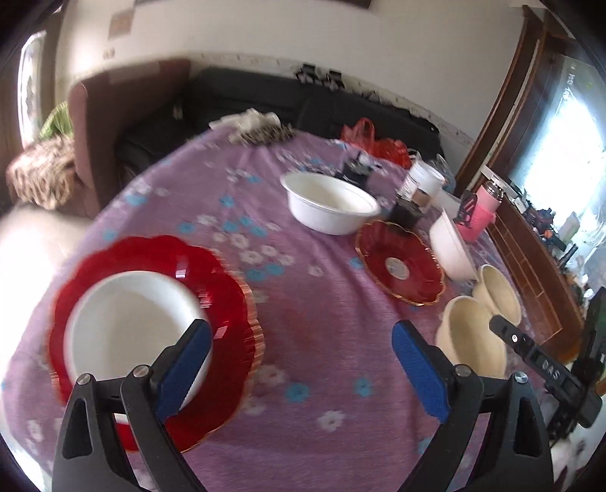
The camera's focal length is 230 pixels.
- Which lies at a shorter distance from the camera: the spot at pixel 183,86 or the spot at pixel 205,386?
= spot at pixel 205,386
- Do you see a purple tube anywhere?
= no
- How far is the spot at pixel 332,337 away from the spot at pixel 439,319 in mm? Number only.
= 182
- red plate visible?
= yes
